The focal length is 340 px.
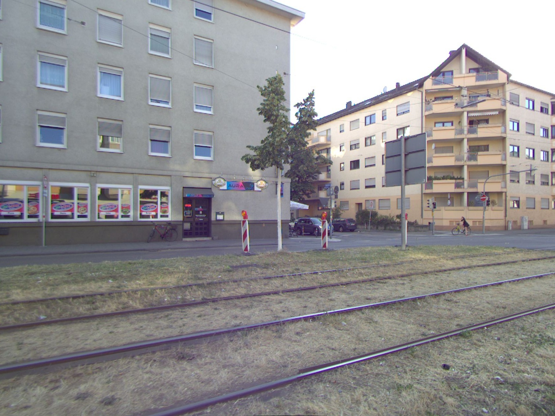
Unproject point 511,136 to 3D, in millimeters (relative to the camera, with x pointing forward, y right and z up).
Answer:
(37370, 26049, 7690)

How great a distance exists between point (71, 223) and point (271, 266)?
43.5 feet

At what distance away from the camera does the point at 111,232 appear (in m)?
18.2

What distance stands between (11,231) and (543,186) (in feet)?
167

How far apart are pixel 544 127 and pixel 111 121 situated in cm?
4745

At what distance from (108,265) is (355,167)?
141ft

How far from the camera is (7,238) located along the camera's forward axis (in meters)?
16.1

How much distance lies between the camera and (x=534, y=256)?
10.9 meters

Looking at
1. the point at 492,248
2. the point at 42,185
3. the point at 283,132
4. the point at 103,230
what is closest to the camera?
the point at 283,132

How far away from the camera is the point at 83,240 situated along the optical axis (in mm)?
17339

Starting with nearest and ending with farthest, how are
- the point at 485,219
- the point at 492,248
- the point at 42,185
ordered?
the point at 492,248 → the point at 42,185 → the point at 485,219

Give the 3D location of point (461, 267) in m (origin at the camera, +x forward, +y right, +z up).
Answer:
(8.81, 4.84, -1.49)

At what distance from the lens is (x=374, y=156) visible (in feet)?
147

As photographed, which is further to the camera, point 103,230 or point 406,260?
point 103,230

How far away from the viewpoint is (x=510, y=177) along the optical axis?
123 feet

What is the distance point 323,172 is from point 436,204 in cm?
1957

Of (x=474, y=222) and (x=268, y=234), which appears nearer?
(x=268, y=234)

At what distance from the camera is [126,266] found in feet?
27.4

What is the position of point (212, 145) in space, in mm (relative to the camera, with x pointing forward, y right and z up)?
(20905, -3933, 3678)

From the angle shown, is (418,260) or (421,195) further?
(421,195)

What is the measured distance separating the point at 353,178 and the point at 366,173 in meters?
2.74

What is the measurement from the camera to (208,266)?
8.58 m

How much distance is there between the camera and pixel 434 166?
1515 inches
